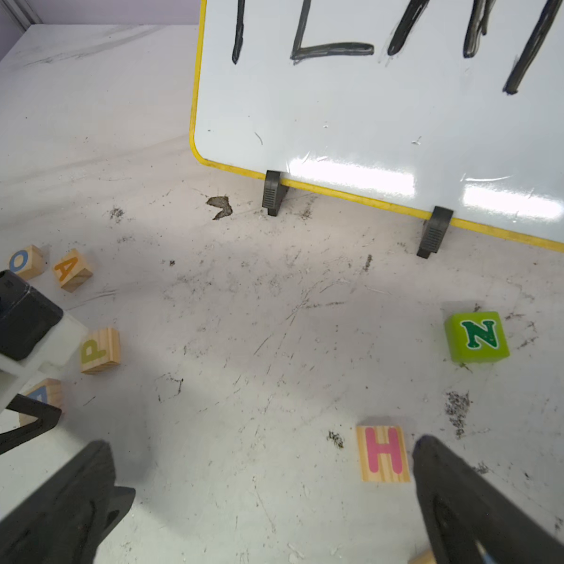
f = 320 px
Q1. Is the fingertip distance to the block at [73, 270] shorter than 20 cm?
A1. No

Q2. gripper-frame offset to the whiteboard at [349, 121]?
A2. 7.2 cm right, 7.8 cm up, 22.0 cm forward

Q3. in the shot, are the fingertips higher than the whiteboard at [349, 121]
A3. No

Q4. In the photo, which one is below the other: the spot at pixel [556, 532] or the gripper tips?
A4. The spot at pixel [556, 532]

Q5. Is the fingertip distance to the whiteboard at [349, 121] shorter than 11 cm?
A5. No

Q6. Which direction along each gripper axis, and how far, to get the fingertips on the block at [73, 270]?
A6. 18.7 cm left, 4.8 cm down, 22.1 cm forward

